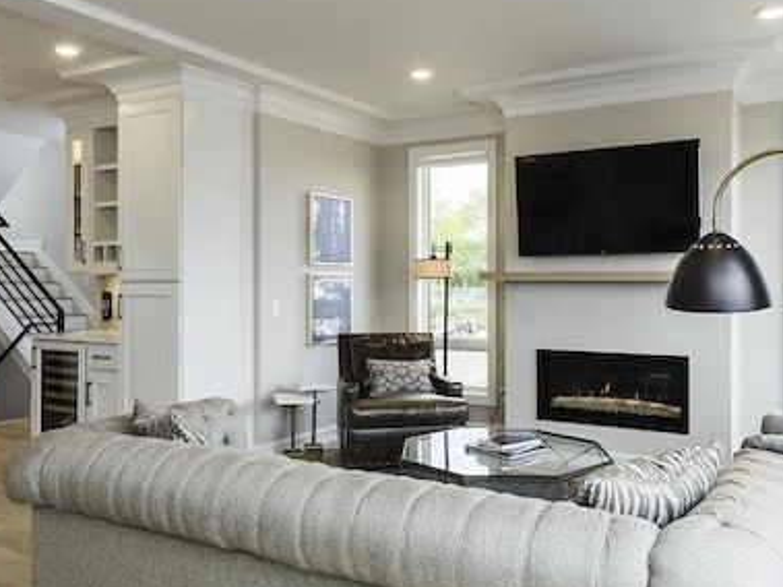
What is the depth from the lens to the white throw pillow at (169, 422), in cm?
282.4
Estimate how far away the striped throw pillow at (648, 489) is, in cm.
198.8
